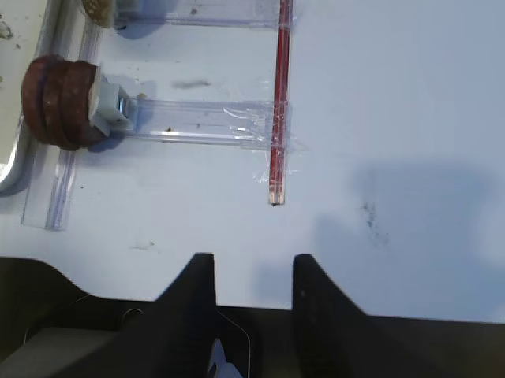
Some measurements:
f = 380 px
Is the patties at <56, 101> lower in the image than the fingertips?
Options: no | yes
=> no
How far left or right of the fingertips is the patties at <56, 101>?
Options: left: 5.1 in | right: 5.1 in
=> left: 5.1 in
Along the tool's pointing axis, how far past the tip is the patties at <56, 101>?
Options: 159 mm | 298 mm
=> 159 mm
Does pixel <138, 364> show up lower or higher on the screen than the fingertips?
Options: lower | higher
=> lower
